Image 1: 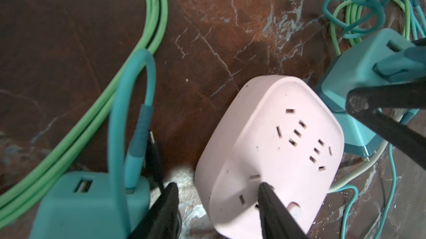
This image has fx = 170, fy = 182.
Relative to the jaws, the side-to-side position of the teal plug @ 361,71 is 92 millimetres to the right.
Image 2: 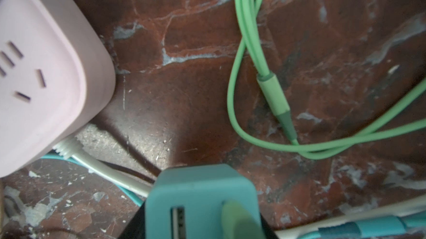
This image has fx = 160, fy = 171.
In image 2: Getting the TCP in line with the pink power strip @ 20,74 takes 76 millimetres to the left and 67 millimetres up.
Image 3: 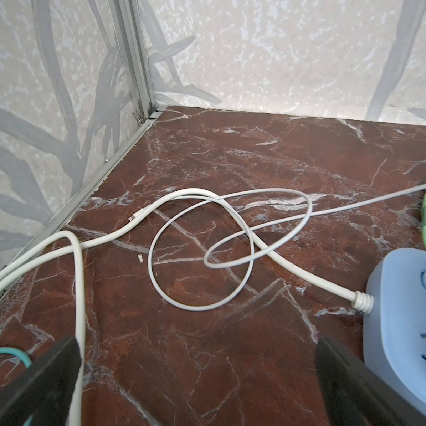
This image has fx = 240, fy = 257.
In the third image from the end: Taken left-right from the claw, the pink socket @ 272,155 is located 33 millimetres to the right.
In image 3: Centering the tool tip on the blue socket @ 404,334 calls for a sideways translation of 120 millimetres to the right.
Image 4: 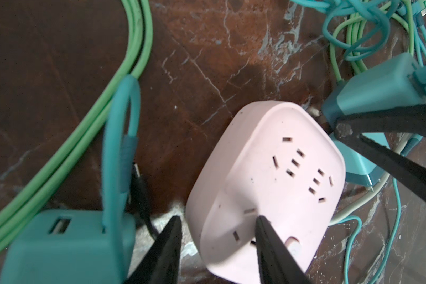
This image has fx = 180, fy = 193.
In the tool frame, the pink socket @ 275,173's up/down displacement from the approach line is 21 millimetres up.
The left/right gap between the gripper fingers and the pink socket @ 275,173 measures 33 millimetres to the right.
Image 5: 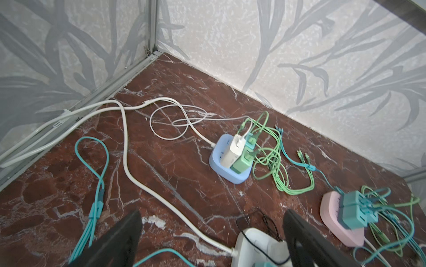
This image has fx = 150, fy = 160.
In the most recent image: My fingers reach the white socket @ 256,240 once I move 82 millimetres to the right, 196 millimetres down and 98 millimetres forward.
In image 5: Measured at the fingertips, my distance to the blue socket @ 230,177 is 249 millimetres.
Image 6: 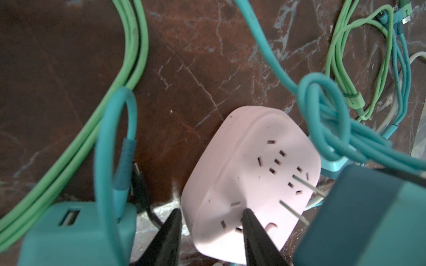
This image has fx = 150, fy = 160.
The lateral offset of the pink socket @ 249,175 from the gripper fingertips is 24 millimetres to the right.
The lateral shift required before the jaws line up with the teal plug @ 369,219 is 45 millimetres to the right.
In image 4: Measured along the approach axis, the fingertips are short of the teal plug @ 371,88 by 37 millimetres.
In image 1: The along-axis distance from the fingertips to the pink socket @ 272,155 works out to 11 millimetres.
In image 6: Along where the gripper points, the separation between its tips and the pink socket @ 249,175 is 9 millimetres.
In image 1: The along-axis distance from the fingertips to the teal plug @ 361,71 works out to 38 millimetres.
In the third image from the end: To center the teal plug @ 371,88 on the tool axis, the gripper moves 89 millimetres to the right and 60 millimetres up.
